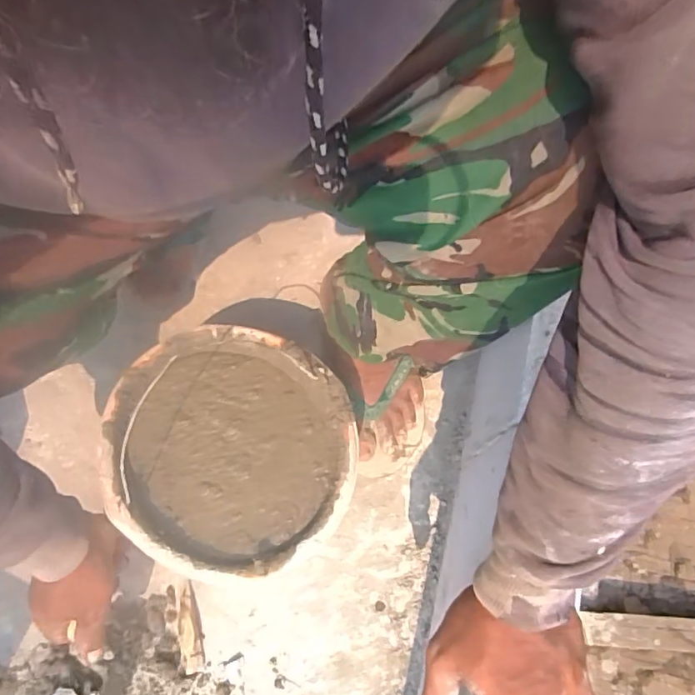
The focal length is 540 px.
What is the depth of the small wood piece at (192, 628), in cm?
61.6
